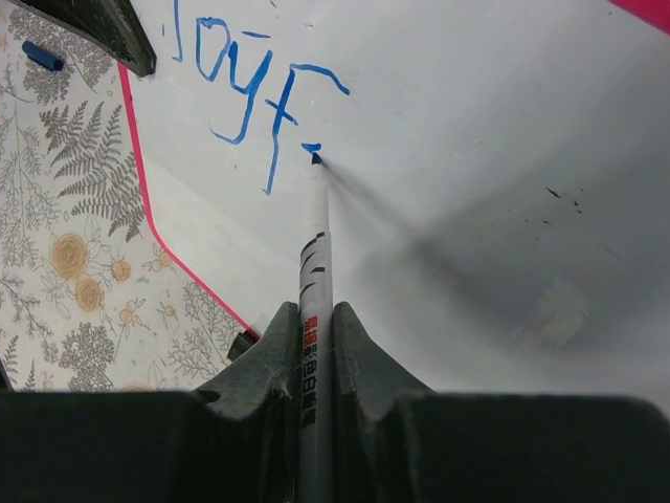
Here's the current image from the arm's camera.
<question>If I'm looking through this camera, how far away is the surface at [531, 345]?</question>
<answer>157 millimeters</answer>
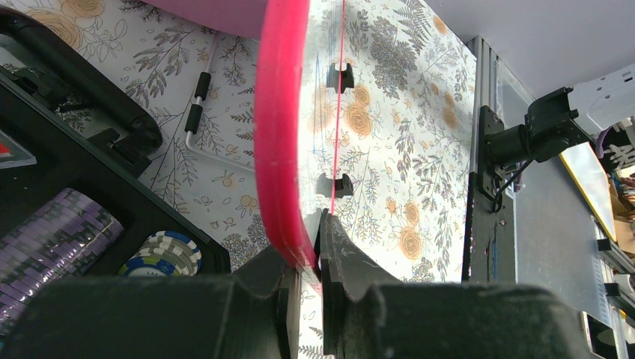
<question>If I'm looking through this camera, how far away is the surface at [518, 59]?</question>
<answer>764 millimeters</answer>
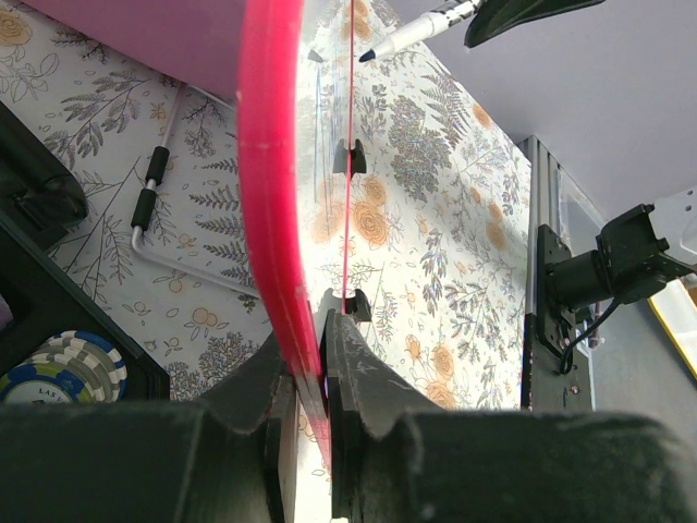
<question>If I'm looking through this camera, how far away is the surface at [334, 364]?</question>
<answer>97 millimeters</answer>
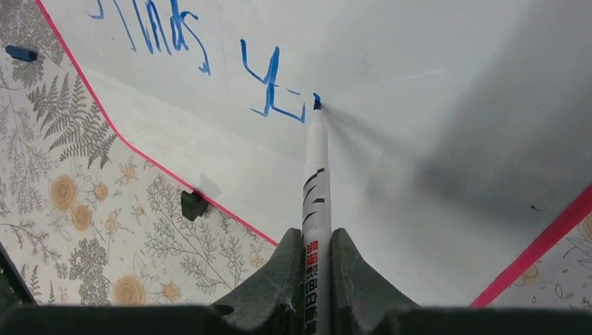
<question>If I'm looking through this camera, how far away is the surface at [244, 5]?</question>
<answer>162 millimeters</answer>
